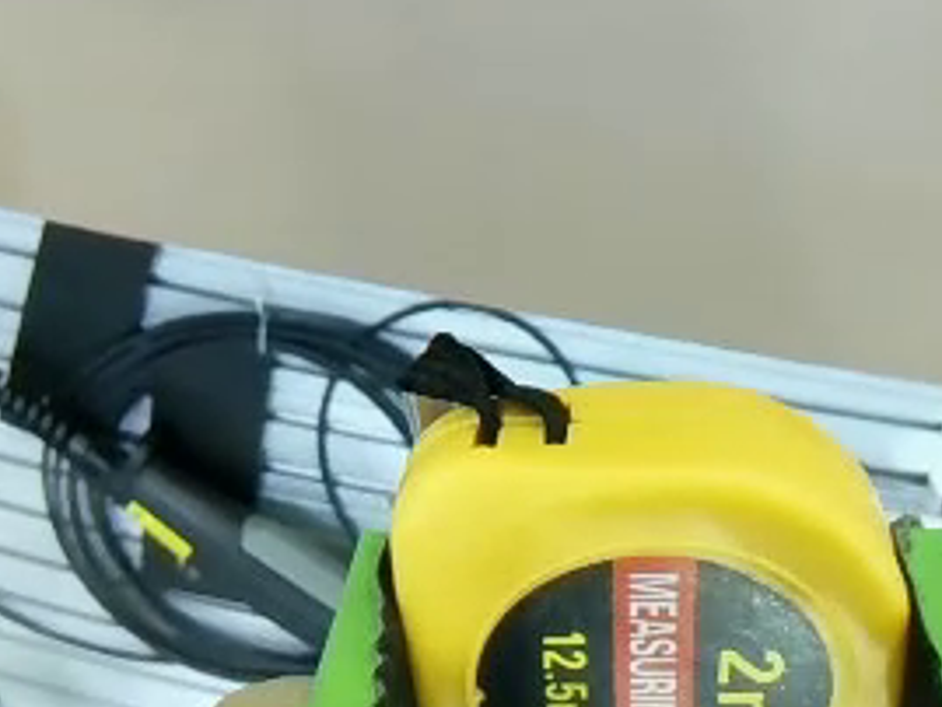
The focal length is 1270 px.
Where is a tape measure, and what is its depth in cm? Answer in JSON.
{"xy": [656, 603], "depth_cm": 11.4}
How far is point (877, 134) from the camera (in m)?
0.461
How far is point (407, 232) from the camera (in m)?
0.461
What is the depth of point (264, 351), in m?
0.604
